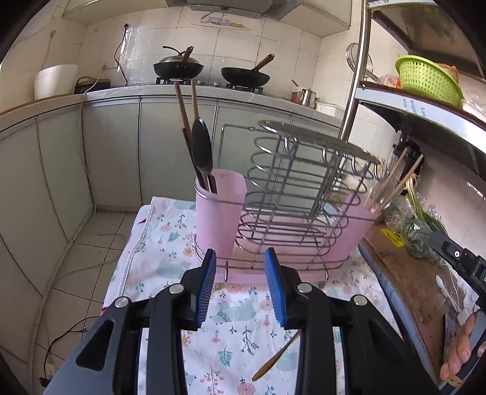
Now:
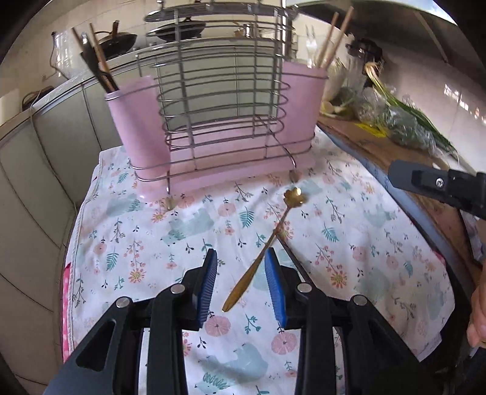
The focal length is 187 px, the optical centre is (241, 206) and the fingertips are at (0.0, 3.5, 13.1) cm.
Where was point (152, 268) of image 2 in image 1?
[199, 338]
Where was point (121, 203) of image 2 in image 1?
[172, 268]
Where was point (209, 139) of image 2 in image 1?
[264, 236]
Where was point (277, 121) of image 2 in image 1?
[326, 242]
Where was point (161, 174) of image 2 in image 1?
[222, 263]
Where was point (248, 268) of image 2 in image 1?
[275, 354]
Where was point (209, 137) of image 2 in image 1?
[267, 237]
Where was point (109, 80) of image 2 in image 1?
[209, 181]
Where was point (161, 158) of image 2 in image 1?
[226, 253]
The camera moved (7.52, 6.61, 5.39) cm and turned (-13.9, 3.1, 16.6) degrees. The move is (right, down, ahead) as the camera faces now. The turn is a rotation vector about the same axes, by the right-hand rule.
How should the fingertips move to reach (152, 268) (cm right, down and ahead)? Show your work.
Same point in image 1: (199, 338)
Lens distortion: too large to triangulate
Estimated depth ≈ 18.1 cm
Right of the camera ≈ -9.7 cm
Down from the camera ≈ 6.7 cm
Offset = (right, down, depth) − fingertips = (-9.7, 6.7, 18.1) − (0.0, 3.5, 13.1) = (-9.7, 3.2, 5.0) cm
If I closed now, would that point be between the fingertips? no
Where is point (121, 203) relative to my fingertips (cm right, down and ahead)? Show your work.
Same point in image 1: (172, 268)
Lens distortion: too large to triangulate
Estimated depth ≈ 23.8 cm
Right of the camera ≈ -17.8 cm
Down from the camera ≈ -0.5 cm
Offset = (right, down, depth) − fingertips = (-17.8, -0.5, 23.8) − (0.0, 3.5, 13.1) = (-17.8, -4.0, 10.7) cm
If I closed now, would that point be between the fingertips? no
